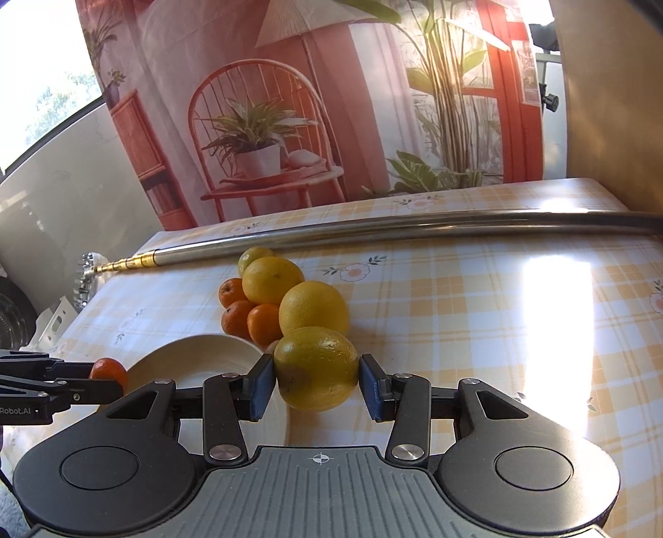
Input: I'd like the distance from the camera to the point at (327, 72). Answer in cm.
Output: 56.8 centimeters
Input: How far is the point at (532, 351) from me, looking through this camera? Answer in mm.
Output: 183 millimeters
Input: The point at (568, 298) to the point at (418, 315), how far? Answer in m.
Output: 0.140 meters
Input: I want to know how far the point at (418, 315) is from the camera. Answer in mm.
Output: 248 millimeters
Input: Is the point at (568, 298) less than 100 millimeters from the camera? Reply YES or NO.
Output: NO
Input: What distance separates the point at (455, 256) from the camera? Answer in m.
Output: 0.290 meters
